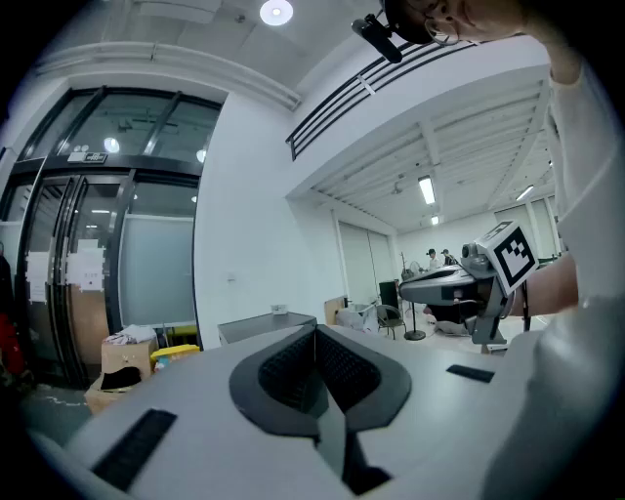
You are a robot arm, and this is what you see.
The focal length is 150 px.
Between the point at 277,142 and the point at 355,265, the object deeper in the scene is the point at 355,265.
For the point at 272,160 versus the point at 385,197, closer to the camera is the point at 272,160.
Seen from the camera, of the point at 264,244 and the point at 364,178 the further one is the point at 364,178.
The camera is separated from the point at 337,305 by 240 cm.
